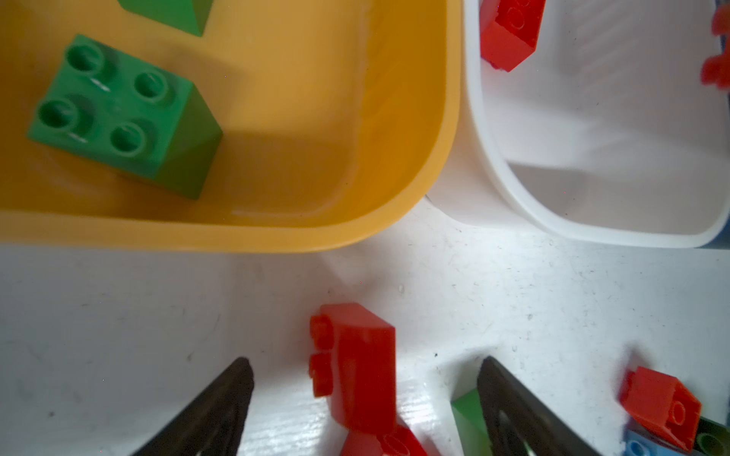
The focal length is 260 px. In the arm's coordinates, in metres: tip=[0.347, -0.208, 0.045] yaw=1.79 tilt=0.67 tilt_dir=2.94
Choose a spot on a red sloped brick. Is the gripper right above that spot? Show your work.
Red sloped brick: at (356, 367)
Going straight down, the gripper lands at: (361, 370)
Offset right in the image: about -0.004 m
Offset up in the image: about 0.004 m
Image right, in the arm's axes = (cos(yaw), sin(yaw)) = (cos(1.79), sin(1.79)) = (-0.217, 0.976)
Image up, in the arm's axes = (-sin(yaw), cos(yaw)) = (-0.976, -0.217)
Move = offset right * image right + offset up * image up = -0.004 * (-0.217, 0.976) + 0.004 * (-0.976, -0.217) = (-0.003, -0.005) m
New position = tip + move = (0.347, -0.208) + (-0.003, -0.005) = (0.344, -0.213) m
Length of the move = sqrt((-0.003)^2 + (-0.005)^2) = 0.006 m
Lined up (within 0.02 m)? 0.006 < 0.02, so yes
